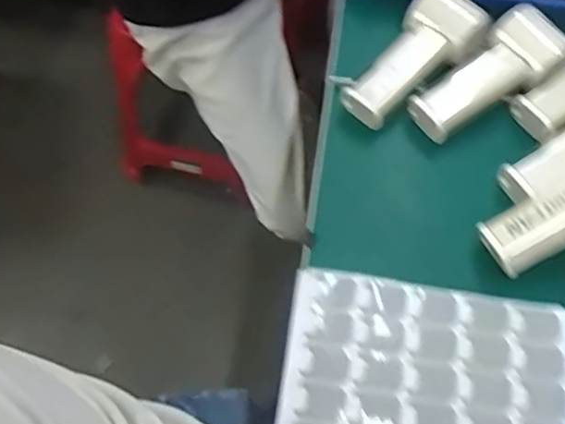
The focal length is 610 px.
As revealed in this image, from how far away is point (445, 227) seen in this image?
54.5cm

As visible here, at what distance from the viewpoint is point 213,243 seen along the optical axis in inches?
53.64

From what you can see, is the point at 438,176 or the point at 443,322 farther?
the point at 438,176

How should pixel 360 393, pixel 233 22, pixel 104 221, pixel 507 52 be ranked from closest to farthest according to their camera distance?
pixel 360 393 < pixel 507 52 < pixel 233 22 < pixel 104 221

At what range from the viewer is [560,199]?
1.457ft

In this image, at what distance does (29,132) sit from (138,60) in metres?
0.85

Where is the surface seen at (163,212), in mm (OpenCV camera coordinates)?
(-266, 1, 1377)

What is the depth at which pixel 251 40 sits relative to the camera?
892 mm

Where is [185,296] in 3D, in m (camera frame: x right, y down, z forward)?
(-0.216, 0.189, 1.389)

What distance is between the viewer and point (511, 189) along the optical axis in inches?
19.22

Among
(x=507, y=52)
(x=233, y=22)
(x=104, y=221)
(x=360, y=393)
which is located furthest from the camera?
(x=104, y=221)

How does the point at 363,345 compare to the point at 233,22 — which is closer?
the point at 363,345

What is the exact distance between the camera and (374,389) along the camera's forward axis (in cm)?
42.5

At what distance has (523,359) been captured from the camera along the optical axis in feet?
1.42

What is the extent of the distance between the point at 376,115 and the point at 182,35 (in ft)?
1.50

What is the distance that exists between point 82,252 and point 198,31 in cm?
71.3

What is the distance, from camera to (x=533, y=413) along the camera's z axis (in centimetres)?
41.6

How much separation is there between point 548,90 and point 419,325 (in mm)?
239

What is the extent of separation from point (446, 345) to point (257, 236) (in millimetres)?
902

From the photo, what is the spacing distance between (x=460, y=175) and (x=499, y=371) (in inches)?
7.06

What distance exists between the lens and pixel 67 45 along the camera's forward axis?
1.56 meters

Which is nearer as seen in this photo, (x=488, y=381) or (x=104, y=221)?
(x=488, y=381)

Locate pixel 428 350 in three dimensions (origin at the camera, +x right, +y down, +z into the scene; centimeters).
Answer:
(10.3, 9.8, 43.8)
